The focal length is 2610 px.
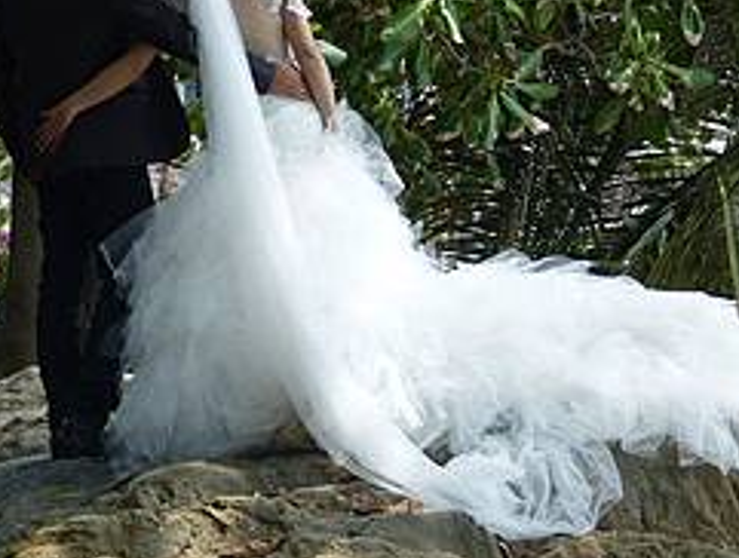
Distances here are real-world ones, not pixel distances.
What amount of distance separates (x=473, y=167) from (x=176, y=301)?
6.09 meters

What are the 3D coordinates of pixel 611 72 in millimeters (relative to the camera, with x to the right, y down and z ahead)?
(990, -846, 10642)

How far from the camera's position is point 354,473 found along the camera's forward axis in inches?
257

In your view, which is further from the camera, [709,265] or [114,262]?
[709,265]

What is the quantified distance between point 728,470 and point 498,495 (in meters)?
0.58

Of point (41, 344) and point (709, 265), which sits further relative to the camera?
point (709, 265)

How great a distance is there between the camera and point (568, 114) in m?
12.8

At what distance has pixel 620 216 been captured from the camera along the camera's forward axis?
44.2 feet

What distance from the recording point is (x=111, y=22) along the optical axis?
277 inches

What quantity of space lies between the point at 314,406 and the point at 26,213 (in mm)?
5281

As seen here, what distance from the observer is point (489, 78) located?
33.2 feet

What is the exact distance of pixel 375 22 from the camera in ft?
32.8

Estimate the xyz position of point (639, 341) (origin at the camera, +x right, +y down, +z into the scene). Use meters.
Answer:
(0.72, 0.17, 7.00)

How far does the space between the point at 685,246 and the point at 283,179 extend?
5.98 metres

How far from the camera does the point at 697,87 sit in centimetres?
1172

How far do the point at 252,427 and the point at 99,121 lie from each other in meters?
0.93

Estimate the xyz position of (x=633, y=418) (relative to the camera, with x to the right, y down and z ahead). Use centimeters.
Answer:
(66, 35, 658)

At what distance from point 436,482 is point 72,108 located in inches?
58.9

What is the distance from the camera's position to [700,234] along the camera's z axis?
1295 cm

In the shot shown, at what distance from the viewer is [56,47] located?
278 inches
